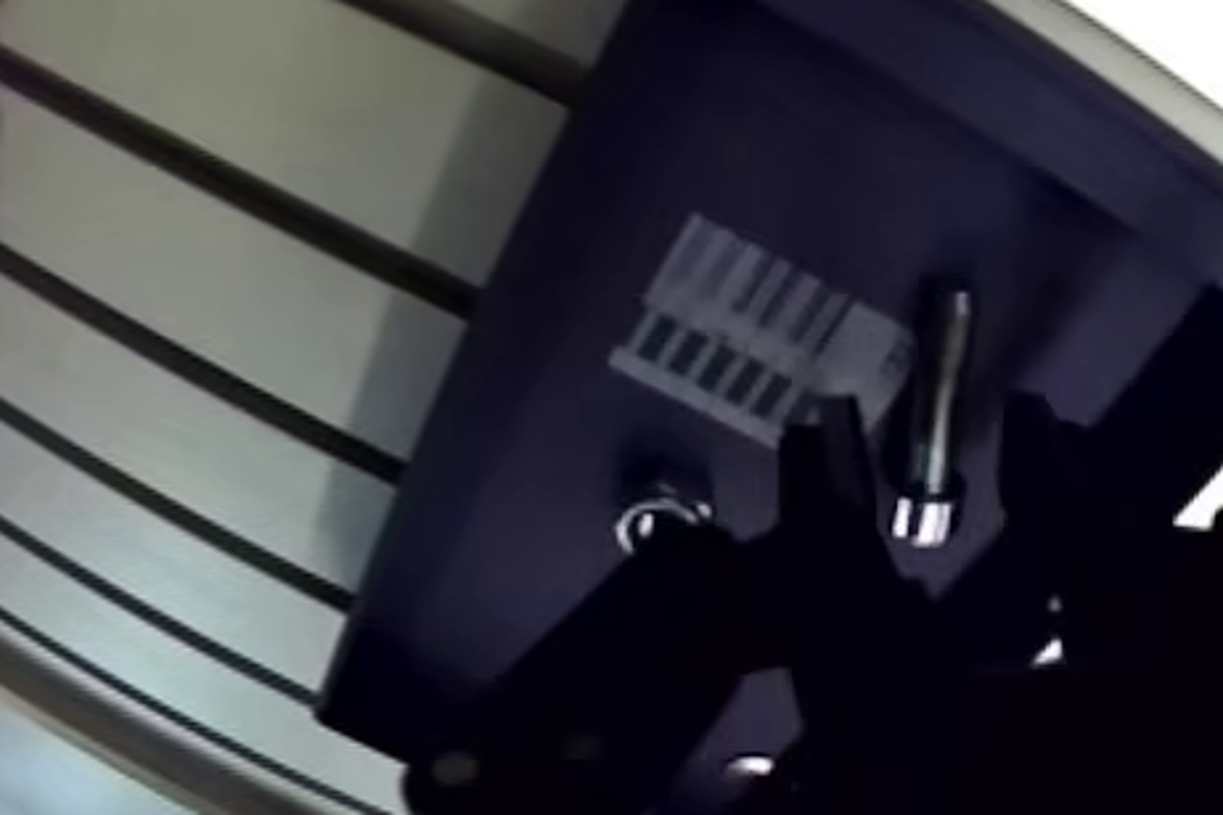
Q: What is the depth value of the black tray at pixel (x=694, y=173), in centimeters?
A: Roughly 17.1 centimeters from the viewpoint.
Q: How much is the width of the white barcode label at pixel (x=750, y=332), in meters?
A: That'd be about 0.050 meters.
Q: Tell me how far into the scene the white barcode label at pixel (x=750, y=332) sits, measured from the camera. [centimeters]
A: Somewhere near 18.5 centimeters.
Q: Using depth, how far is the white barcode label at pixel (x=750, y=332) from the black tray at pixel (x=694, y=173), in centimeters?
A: I'd say 3.2 centimeters.
